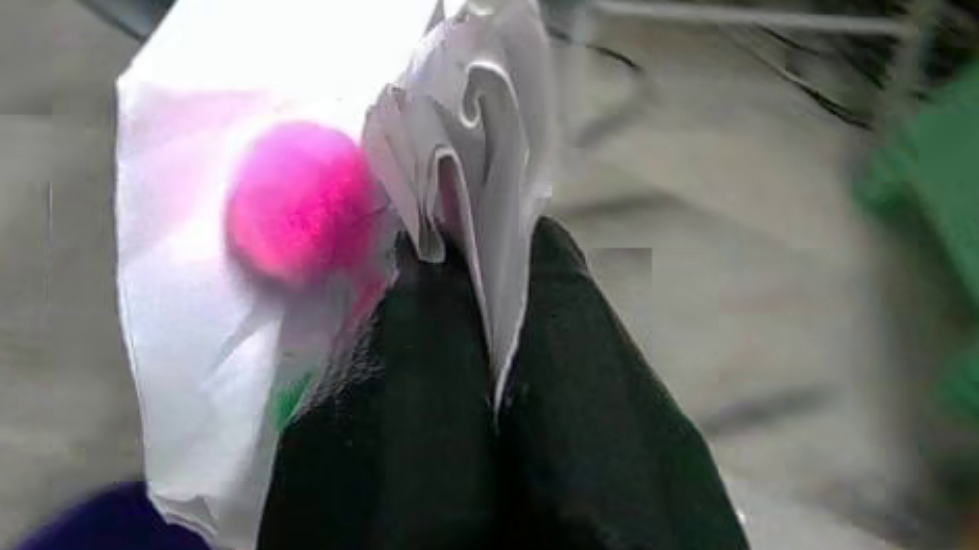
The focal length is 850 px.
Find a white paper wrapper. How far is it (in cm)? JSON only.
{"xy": [323, 26], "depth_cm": 12.1}
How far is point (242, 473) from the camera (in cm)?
10.2
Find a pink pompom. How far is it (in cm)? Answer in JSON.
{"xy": [298, 203], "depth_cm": 10.7}
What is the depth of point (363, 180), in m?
0.107
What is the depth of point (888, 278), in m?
0.940
